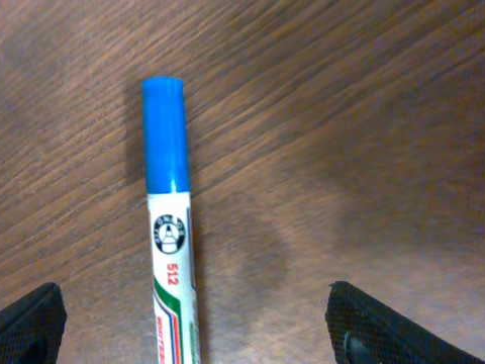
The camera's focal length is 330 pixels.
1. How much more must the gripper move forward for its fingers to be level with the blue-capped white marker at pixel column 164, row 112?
3.8 centimeters
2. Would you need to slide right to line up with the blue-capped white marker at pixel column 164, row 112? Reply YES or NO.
NO
